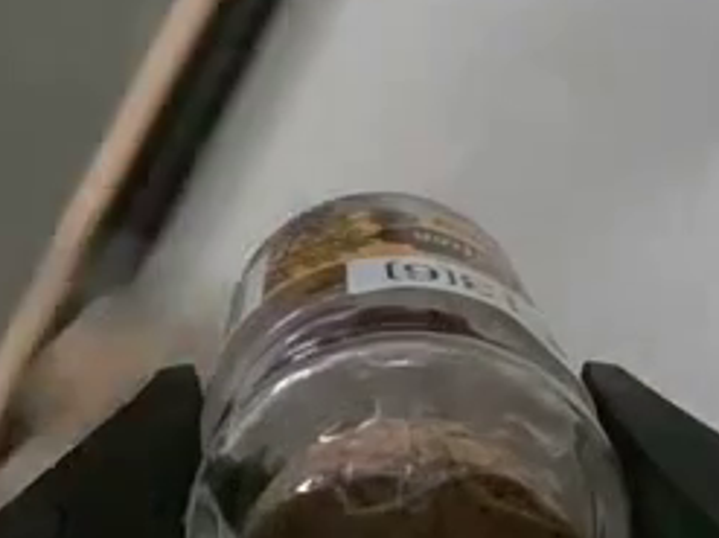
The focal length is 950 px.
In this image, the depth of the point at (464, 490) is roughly 2.7 in.
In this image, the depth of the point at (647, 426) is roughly 3.6 in.
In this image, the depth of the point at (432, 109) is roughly 13.3 in.
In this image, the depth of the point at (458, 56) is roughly 13.4 in.
